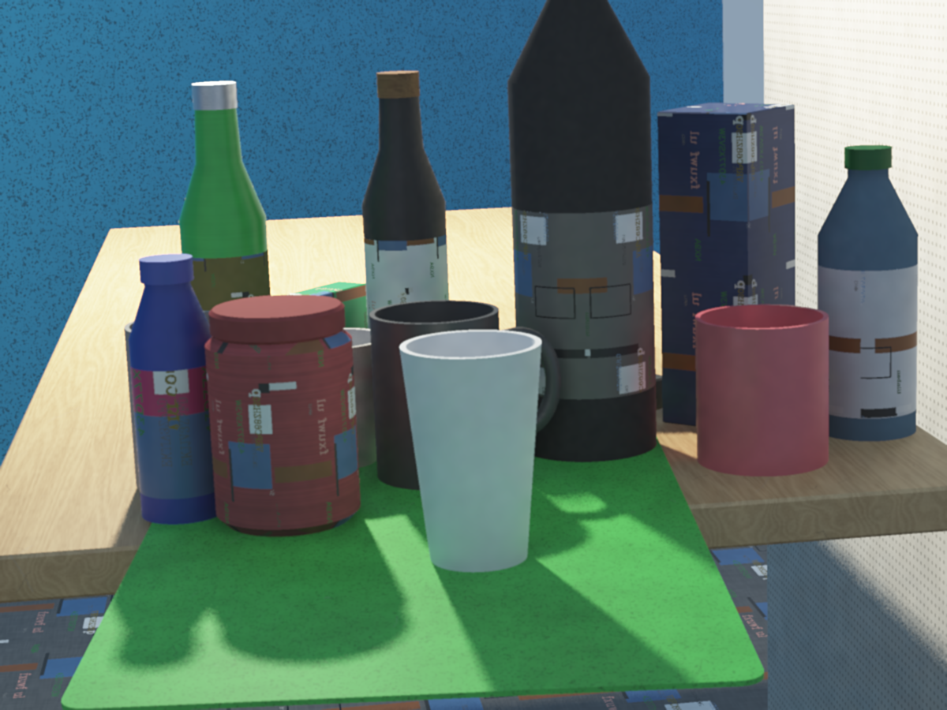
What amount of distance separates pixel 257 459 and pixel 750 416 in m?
0.30

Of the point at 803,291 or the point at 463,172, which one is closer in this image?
the point at 803,291

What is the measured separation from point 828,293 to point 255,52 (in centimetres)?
348.7

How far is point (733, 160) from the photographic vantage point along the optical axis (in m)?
1.20

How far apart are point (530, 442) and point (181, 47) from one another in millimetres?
3533

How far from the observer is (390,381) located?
1.11m

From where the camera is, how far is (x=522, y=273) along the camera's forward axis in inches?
45.66

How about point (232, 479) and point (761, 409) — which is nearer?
point (232, 479)

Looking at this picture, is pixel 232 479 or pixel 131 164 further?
pixel 131 164

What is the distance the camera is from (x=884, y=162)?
1176 millimetres

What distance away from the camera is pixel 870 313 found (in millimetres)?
1177

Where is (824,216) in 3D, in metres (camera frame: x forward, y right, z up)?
(2.196, 0.410, 0.162)

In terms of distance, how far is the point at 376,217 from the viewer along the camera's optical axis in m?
1.32

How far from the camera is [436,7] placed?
5036 millimetres

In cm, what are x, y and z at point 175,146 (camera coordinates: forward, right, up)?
(435.4, -69.1, 48.4)

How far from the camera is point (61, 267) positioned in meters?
4.13

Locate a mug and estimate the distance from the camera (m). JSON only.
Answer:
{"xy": [762, 390], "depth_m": 1.113}

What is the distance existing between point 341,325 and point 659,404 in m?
0.33
